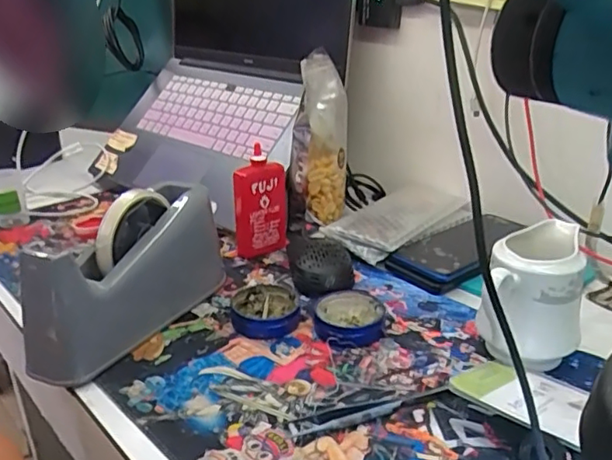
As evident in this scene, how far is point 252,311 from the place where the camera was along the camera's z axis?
513mm

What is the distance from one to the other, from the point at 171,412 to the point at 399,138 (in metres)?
0.570

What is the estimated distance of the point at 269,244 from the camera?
637 mm

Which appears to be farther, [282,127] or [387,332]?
[282,127]

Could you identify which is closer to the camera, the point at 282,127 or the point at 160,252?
the point at 160,252

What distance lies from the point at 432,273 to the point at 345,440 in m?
0.226

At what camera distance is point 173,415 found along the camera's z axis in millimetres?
405

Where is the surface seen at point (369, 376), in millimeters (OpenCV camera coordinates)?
(49, 113, 442)

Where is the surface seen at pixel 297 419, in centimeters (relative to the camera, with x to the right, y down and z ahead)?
(-0.6, 13.2, 39.8)

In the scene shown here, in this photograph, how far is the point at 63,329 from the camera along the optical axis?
42.0 cm

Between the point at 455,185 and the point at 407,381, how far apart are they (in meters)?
0.456

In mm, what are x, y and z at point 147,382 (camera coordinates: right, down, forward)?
(-122, 117, 439)

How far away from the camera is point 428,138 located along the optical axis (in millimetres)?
786

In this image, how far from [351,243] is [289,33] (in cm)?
43.3

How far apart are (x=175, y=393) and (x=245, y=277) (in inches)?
7.33

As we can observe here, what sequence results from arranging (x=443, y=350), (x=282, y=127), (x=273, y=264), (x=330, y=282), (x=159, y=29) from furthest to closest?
(x=159, y=29)
(x=282, y=127)
(x=273, y=264)
(x=330, y=282)
(x=443, y=350)

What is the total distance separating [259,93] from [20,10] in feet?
2.168

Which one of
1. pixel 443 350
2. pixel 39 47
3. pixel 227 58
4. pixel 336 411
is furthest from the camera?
pixel 39 47

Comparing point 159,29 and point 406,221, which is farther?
point 159,29

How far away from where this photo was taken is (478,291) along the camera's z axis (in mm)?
560

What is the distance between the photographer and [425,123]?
0.761m

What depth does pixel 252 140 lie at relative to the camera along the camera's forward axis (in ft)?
2.401

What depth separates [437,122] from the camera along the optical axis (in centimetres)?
73.4
